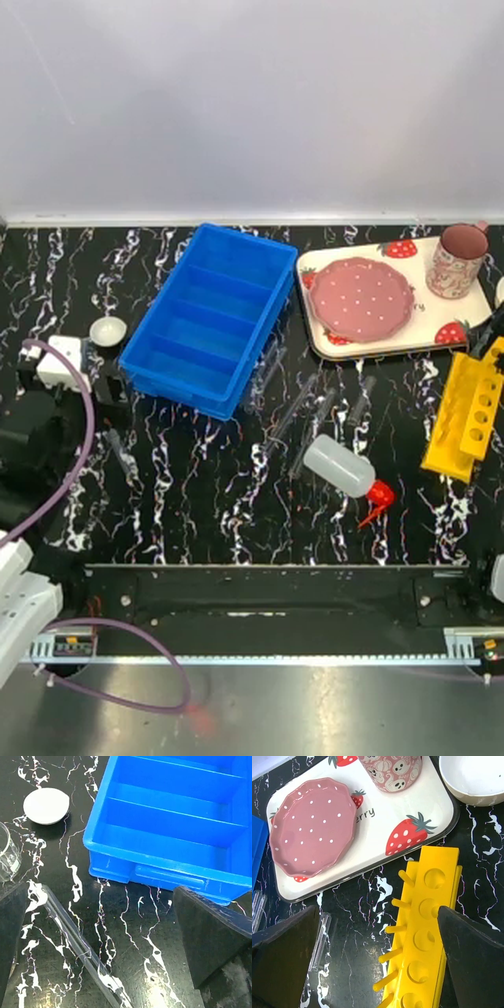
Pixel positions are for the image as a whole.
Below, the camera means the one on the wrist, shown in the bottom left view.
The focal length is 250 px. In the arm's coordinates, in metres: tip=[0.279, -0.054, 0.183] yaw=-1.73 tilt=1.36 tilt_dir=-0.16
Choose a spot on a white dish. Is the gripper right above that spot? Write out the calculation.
White dish: pixel (46, 806)
Going straight down, the gripper lands at: (98, 943)
Offset right in the picture ≈ -0.082 m
Offset up in the picture ≈ 0.193 m
Picture right, in the arm's axes = (cos(yaw), sin(yaw)) = (cos(-1.73), sin(-1.73)) = (-0.159, -0.987)
Picture up, in the arm's axes = (-sin(yaw), cos(yaw)) = (0.987, -0.159)
Move = offset right * picture right + offset up * picture up = -0.082 * (-0.159, -0.987) + 0.193 * (0.987, -0.159) = (0.204, 0.050) m
Goal = tip + move = (0.279, -0.054) + (0.204, 0.050) = (0.483, -0.004) m
Distance to move = sqrt(0.204^2 + 0.050^2) = 0.210 m
Lined up (within 0.02 m)? 0.210 >= 0.02, so no
